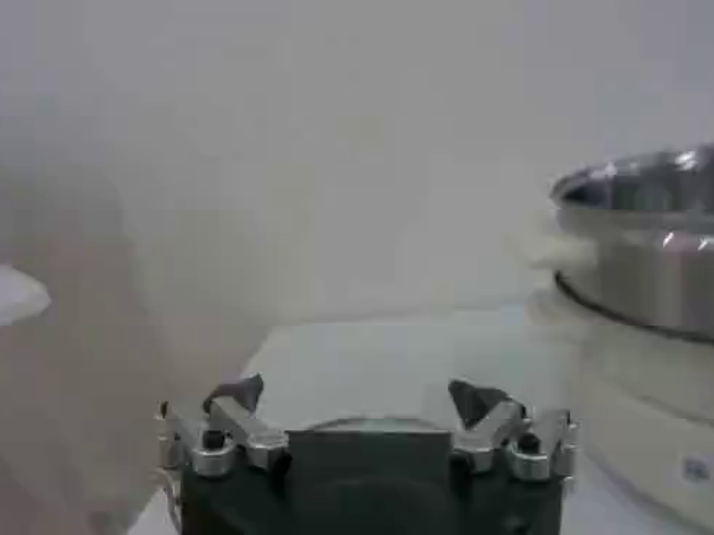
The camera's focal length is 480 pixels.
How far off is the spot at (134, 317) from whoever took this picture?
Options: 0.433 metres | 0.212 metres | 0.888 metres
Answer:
0.888 metres
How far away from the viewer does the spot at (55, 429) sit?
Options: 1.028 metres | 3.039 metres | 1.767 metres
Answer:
1.028 metres
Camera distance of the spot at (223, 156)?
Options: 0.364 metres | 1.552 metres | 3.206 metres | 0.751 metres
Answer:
0.751 metres
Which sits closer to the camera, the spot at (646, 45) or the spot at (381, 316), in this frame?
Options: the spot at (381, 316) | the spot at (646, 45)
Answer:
the spot at (646, 45)
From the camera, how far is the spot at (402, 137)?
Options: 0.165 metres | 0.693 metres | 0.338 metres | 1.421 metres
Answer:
0.693 metres
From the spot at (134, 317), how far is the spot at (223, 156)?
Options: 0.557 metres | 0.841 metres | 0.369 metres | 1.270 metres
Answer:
0.369 metres
